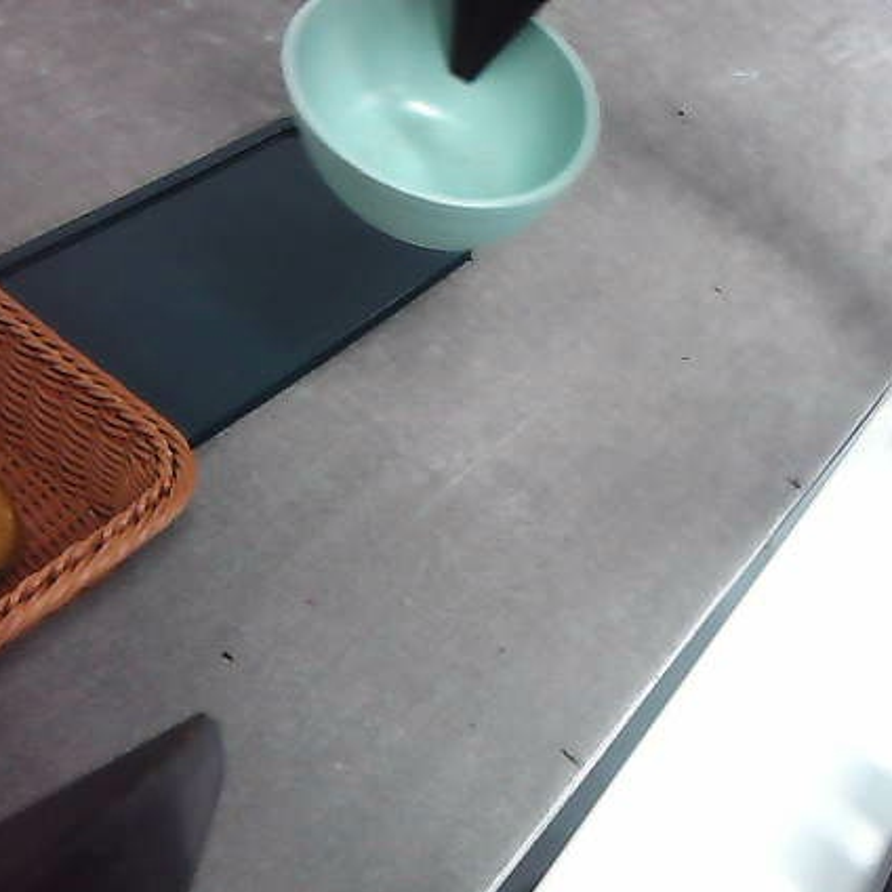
If the end effector wanted to touch the mint-green bowl at <449, 163>, how should it shift along each of its own axes?

left: 2.7 inches, up: 2.5 inches, forward: 16.3 inches

Tell me whether the wicker basket at <93, 468> is left or right of the end effector.

left

What's the approach distance from the fingertips to the wicker basket at <93, 468>?

about 12.0 inches

